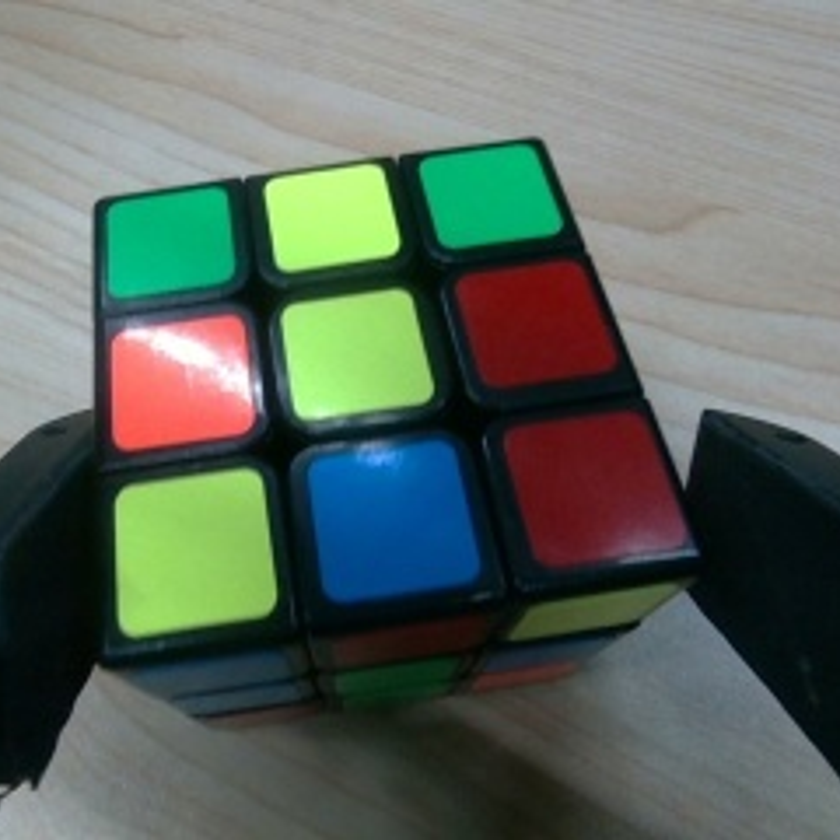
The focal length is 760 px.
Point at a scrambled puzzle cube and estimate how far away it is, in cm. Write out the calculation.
Location: (390, 526)
Opposite edges: (102, 468), (643, 396)
Apparent size = √((643 - 102)² + (468 - 396)²) = 546 px
Physical size ≈ 5.1 cm
Distance = focal length · physical size / apparent size = 760 · 5.1 / 546 = 7.1 cm
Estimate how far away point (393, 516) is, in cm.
6.7
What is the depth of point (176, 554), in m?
0.066
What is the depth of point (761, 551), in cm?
7.8
